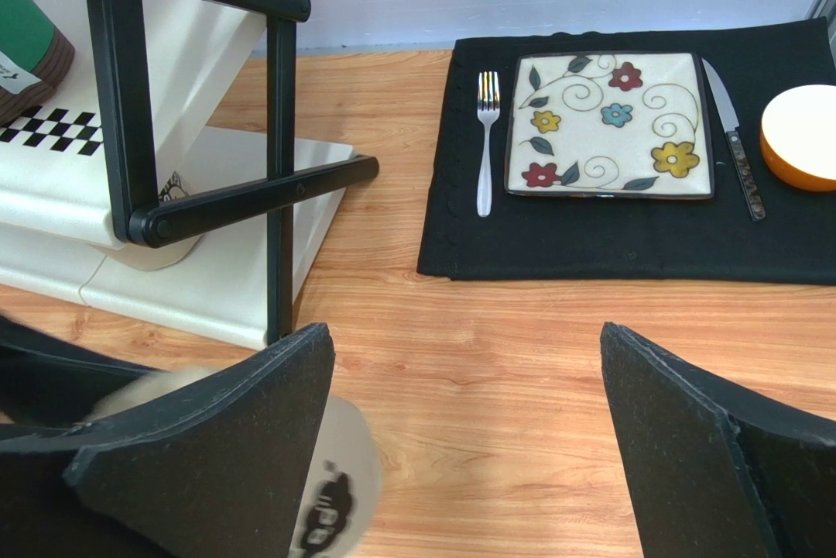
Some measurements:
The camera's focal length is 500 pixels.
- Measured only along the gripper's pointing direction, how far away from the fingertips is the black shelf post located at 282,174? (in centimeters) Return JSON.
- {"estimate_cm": 26.0}
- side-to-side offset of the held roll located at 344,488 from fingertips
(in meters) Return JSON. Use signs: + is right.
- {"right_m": -0.061}
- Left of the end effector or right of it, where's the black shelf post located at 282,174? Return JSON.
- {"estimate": "left"}
